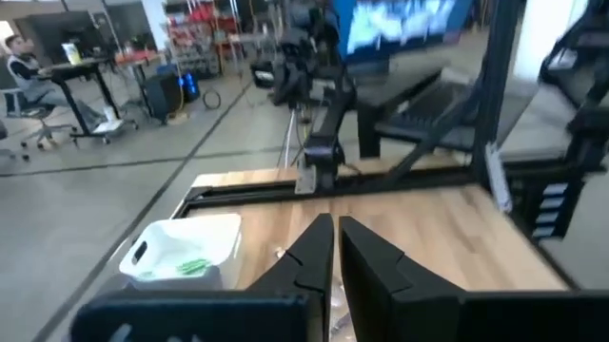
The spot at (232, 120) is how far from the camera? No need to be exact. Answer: ~4.0 m.
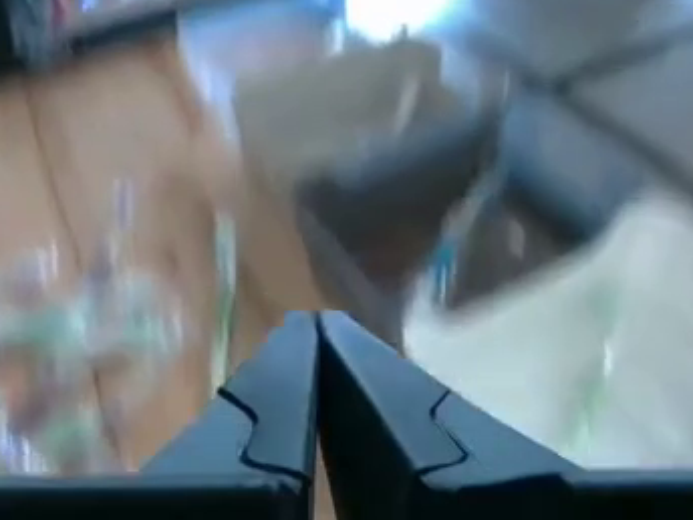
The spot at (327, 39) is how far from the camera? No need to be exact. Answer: ~0.7 m.
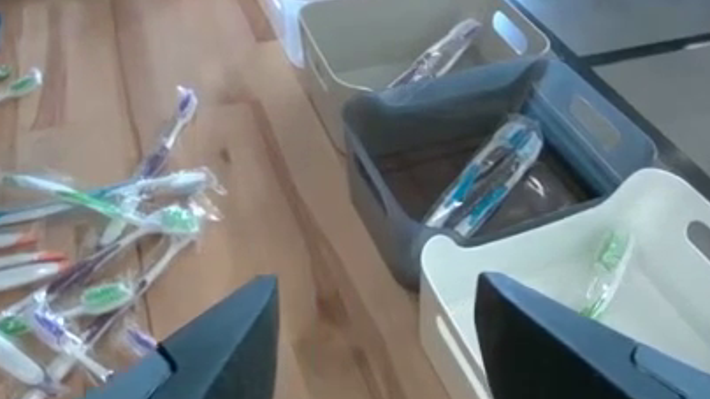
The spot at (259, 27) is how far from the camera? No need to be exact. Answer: ~0.6 m.
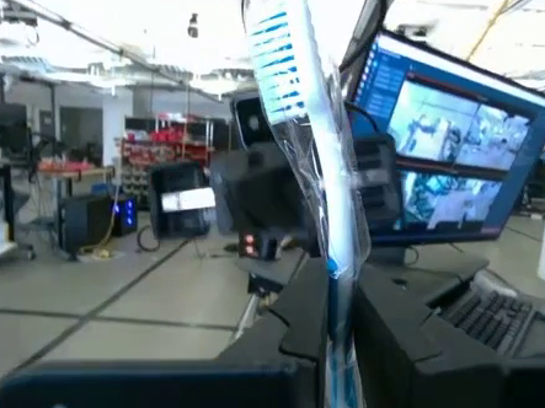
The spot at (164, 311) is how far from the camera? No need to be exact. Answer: ~3.1 m.
